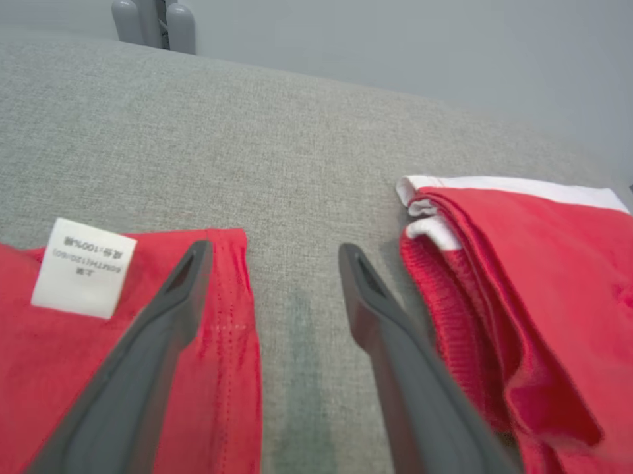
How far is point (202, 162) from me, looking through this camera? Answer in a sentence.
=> I'd say 16.8 cm.
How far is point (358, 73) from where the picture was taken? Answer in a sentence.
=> Its depth is about 51.8 cm.
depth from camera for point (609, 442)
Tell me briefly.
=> 8.6 cm, roughly.
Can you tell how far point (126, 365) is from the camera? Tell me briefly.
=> Somewhere near 6.1 cm.
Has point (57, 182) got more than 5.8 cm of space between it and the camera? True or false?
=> True
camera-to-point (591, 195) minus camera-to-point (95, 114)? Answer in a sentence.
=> It's 3.6 cm deeper.
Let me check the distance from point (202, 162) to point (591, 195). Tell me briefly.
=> Somewhere around 22.7 cm.
